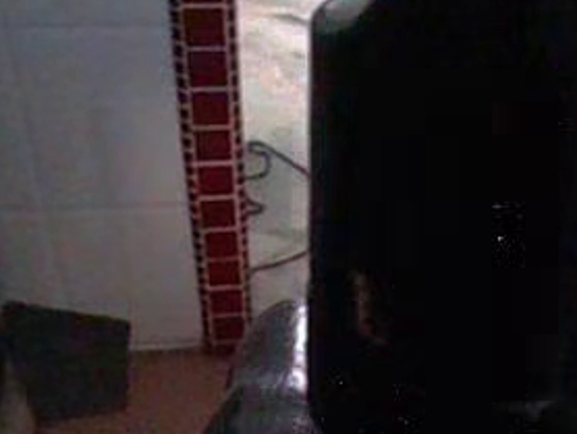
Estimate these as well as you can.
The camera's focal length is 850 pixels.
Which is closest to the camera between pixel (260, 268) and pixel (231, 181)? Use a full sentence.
For pixel (260, 268) versus pixel (231, 181), closer to the camera is pixel (231, 181).

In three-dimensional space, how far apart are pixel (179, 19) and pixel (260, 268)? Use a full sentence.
Going straight from pixel (179, 19) to pixel (260, 268) covers 0.534 meters.

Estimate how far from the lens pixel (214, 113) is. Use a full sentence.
From the viewpoint of this photo, pixel (214, 113) is 1.049 meters away.

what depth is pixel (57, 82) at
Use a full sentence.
Along the camera's viewing axis, pixel (57, 82) is 1.031 meters out.

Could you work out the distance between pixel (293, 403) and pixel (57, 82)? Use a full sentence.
The vector from pixel (293, 403) to pixel (57, 82) has a length of 1.013 meters.

